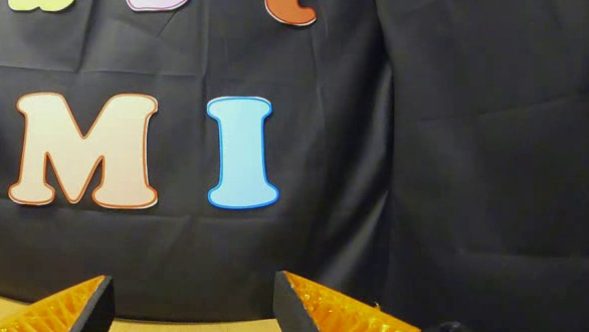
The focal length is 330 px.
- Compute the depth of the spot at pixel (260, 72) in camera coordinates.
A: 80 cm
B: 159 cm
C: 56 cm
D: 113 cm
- A
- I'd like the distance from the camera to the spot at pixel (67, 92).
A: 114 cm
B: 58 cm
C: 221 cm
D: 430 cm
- B
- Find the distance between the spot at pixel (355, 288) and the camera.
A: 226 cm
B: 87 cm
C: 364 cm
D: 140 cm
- B
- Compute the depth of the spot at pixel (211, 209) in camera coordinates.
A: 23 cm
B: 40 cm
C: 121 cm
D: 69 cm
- D
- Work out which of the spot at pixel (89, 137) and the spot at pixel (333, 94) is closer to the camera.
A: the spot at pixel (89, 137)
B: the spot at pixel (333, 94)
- A
